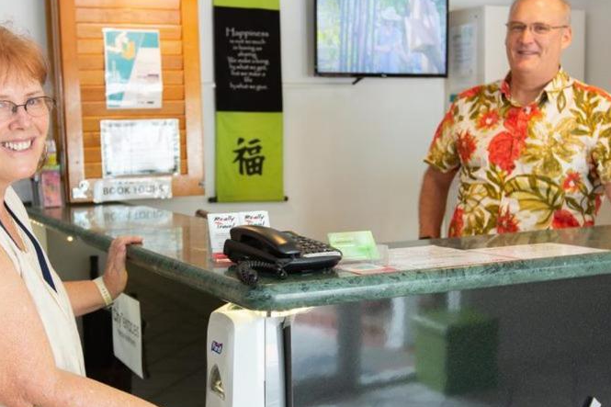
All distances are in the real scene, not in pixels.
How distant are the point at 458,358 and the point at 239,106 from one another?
338 cm

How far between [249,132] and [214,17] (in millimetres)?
641

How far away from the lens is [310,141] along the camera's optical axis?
508 cm

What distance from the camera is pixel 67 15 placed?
366 cm

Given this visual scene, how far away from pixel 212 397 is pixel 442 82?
4.22m

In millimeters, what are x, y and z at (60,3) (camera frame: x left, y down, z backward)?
(1018, -829, -3633)

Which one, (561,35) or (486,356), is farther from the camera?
(561,35)

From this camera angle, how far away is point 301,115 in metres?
5.05

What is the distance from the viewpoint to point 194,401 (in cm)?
186

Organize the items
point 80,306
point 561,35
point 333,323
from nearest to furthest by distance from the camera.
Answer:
1. point 333,323
2. point 80,306
3. point 561,35

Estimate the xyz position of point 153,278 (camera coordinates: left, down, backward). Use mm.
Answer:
(367, 182, -2094)

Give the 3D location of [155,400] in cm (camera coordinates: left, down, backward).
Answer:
(37, 48, -211)

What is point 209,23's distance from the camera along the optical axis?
15.5ft

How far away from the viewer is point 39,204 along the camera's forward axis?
3.66 metres

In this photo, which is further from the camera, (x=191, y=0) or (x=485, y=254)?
(x=191, y=0)

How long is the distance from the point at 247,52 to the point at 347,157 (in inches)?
35.0

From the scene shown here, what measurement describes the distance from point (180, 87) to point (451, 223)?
1525 millimetres

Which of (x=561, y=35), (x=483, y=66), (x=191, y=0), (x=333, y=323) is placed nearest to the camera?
(x=333, y=323)

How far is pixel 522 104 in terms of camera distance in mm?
2840

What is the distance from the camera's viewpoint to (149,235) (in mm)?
2161

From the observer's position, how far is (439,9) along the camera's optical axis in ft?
17.1

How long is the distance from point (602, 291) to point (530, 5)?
128 cm

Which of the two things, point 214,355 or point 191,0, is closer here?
point 214,355
